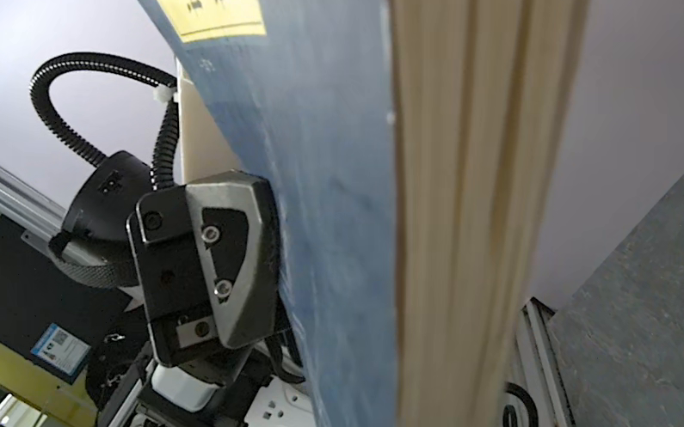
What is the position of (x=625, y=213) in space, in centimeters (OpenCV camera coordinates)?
(35.4, -0.1, 69.2)

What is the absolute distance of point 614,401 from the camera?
1.850 feet

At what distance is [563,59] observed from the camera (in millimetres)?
57

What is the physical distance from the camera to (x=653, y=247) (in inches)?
24.61

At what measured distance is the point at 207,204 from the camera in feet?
0.80

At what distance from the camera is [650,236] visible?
0.64m

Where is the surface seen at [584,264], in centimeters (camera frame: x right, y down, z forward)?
(31.6, 6.0, 73.1)

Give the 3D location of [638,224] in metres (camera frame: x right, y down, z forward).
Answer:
(0.363, 0.012, 0.677)

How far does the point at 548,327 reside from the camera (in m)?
0.73

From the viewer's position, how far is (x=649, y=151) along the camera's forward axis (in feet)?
2.15

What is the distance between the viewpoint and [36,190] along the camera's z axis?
0.82 metres

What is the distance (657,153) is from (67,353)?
879 mm

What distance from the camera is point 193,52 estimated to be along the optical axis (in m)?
0.19
